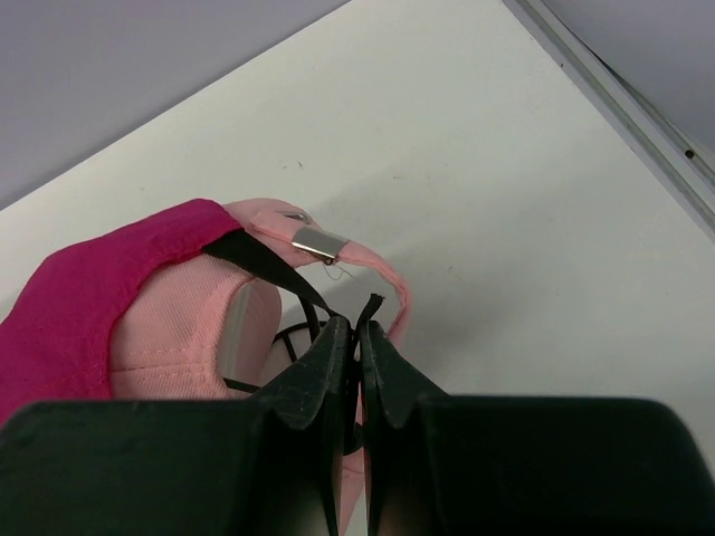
- The point at (333, 31) — depth? Give it in inches. Leave out the unit.
= 19.5
- At what distance from the camera does the point at (144, 94) appear? Give it in inches. Leave out the unit.
= 20.2
- What depth does the camera see the point at (352, 210) at? Give it in inches. Leave out the unit.
= 16.3
- Depth estimate for the point at (504, 116), please. Give it in inches. Leave out the unit.
= 15.8
- For this photo, is the point at (542, 364) or the point at (292, 88) closer to the camera?
= point at (542, 364)
